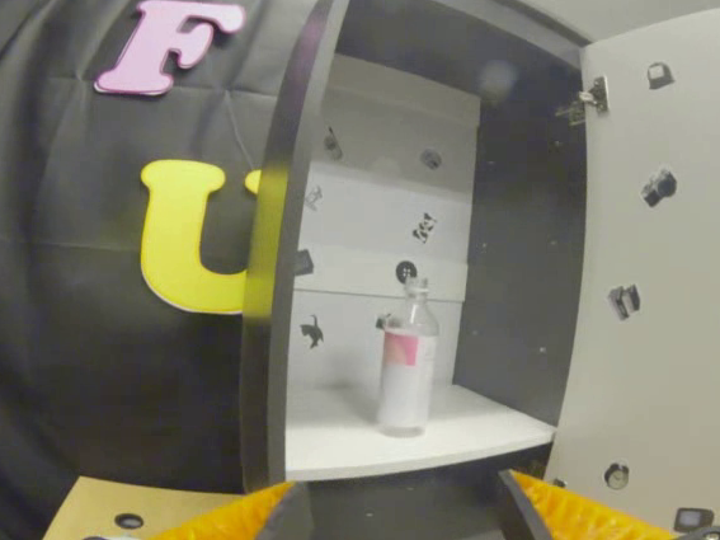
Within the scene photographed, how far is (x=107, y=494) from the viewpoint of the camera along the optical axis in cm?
59.5

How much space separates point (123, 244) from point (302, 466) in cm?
56.5

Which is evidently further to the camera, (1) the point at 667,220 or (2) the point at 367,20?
(2) the point at 367,20

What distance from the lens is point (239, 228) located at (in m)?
0.741

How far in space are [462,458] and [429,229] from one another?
0.428 metres

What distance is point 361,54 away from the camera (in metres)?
0.600

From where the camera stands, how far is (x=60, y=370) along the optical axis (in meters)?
0.597

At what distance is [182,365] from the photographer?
2.271 ft

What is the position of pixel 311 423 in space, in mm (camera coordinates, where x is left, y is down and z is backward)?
(61, 208, -453)

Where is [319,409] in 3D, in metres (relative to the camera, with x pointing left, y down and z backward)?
(0.057, 0.210, -0.510)

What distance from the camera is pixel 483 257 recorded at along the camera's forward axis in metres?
0.665

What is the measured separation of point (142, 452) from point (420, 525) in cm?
55.4

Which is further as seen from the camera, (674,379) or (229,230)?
(229,230)

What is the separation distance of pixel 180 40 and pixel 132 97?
7.37 inches

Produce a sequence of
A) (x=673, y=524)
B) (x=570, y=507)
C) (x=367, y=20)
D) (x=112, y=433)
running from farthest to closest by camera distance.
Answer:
(x=112, y=433)
(x=367, y=20)
(x=673, y=524)
(x=570, y=507)

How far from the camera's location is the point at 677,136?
318mm

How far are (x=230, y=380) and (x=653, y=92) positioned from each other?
0.850 metres

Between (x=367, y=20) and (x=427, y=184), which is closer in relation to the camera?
(x=367, y=20)

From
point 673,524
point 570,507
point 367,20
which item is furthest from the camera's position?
point 367,20

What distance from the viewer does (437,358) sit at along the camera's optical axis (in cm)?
69.0

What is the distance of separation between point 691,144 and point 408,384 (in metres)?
0.438

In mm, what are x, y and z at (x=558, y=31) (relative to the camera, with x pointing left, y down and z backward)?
(-267, -389, -430)

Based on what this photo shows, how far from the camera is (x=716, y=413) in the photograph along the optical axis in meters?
0.246
